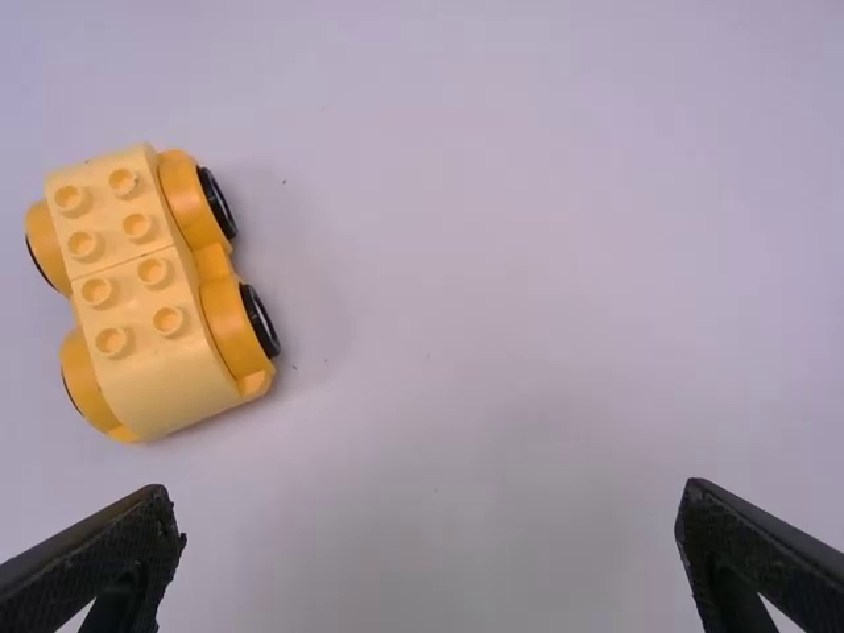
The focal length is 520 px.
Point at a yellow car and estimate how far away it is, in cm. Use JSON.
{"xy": [152, 298], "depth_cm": 14.8}
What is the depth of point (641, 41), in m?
0.23
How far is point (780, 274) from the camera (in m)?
0.21
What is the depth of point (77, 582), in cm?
7.0
